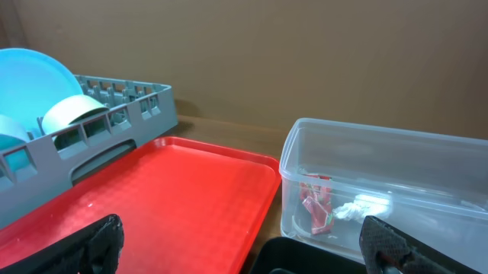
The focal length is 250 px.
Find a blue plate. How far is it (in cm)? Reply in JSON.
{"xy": [38, 82], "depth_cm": 49.7}
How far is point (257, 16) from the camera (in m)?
0.545
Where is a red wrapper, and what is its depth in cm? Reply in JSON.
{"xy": [314, 193], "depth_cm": 27.4}
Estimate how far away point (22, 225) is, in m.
0.326
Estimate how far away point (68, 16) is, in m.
0.725
